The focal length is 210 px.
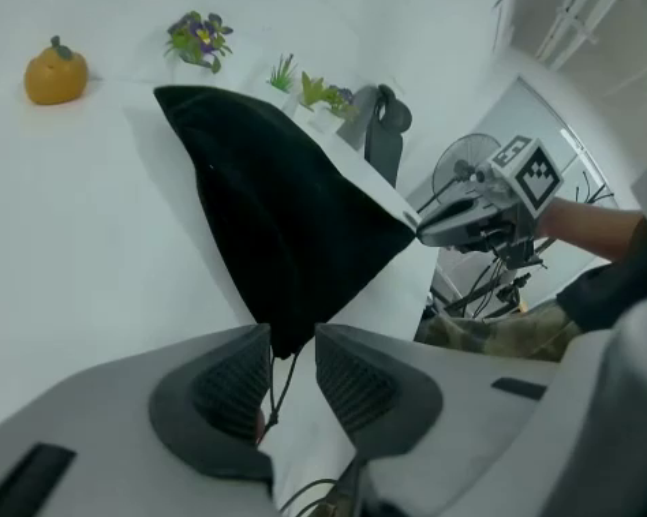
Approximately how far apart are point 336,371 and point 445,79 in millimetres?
1798

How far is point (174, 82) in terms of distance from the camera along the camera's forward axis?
9.13 inches

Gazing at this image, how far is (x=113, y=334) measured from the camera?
9.3 cm

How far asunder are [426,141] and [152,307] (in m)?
2.377

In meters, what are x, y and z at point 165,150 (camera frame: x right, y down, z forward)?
(-0.192, -0.128, 0.186)

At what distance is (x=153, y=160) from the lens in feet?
0.554

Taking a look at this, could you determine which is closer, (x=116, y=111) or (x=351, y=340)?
(x=351, y=340)

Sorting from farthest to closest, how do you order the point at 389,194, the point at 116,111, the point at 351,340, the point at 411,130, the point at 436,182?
1. the point at 436,182
2. the point at 411,130
3. the point at 389,194
4. the point at 116,111
5. the point at 351,340

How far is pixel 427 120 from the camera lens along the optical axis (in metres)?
1.430

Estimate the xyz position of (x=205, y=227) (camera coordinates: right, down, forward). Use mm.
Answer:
(-115, -28, 179)

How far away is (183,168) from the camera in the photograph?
19.3 centimetres

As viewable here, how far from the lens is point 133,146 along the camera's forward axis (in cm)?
15.6

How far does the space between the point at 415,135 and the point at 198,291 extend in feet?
6.304

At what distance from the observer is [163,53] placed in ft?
0.622

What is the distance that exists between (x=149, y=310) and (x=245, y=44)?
1.713ft

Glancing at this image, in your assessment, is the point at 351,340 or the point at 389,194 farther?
the point at 389,194

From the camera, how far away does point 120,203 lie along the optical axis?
12.8cm
